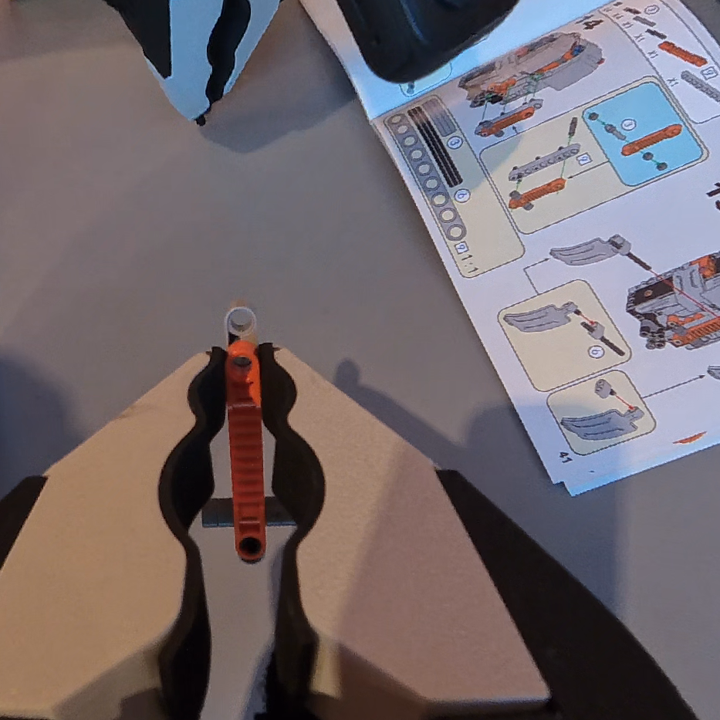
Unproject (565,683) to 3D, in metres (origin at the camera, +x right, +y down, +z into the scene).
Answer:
(0.021, 0.035, 0.068)

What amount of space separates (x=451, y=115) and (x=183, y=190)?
0.13 m

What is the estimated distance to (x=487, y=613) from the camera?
0.07 meters

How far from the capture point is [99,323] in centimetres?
28.4

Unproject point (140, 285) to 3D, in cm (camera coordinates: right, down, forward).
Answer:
(-10.9, -3.5, 28.9)

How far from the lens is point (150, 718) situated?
2.57 inches

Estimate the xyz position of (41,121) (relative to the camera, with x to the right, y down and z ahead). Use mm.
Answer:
(-192, -141, 351)

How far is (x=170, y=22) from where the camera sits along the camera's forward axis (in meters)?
0.22

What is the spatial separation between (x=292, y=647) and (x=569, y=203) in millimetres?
227

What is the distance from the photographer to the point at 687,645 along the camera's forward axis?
0.647 ft

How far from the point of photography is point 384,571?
0.258 ft

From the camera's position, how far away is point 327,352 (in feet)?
0.84

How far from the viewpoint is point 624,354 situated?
236 mm

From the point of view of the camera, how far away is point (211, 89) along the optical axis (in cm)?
29.2
